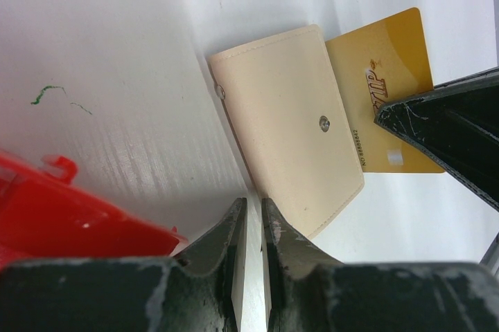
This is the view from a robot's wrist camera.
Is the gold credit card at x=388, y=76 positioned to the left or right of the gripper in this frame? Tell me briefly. Right, as far as I can tell.
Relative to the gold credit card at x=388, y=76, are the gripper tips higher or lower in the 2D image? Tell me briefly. In the 2D image, the gripper tips appear lower than the gold credit card at x=388, y=76.
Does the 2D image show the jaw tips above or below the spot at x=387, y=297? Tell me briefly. The jaw tips appear above the spot at x=387, y=297 in the 2D image.
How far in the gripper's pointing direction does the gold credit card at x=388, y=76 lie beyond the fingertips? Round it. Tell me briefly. 0.06 m in the pointing direction.
